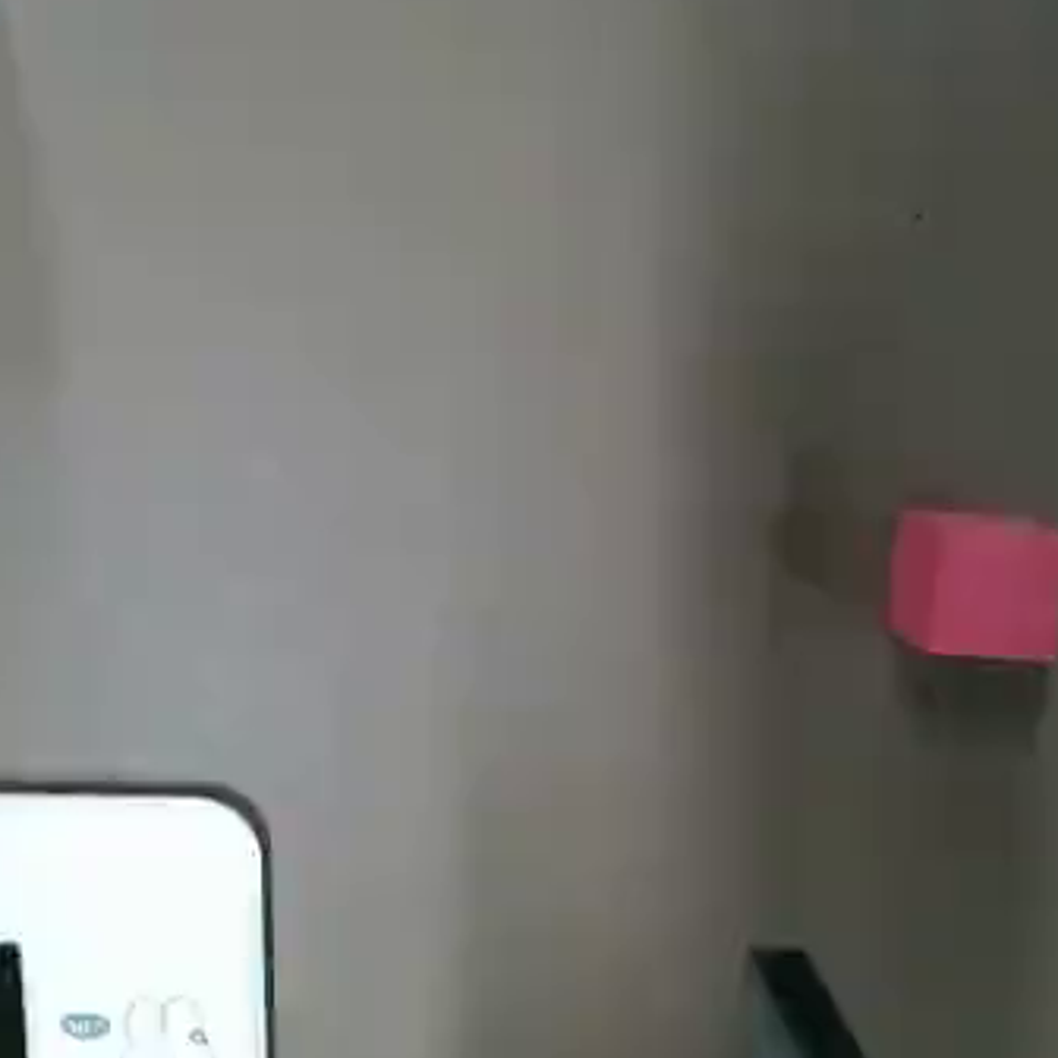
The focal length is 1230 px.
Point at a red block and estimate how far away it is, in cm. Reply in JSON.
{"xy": [977, 584], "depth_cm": 55.7}
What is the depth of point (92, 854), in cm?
65.8
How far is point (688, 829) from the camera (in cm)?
64.8
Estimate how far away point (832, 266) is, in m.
0.59
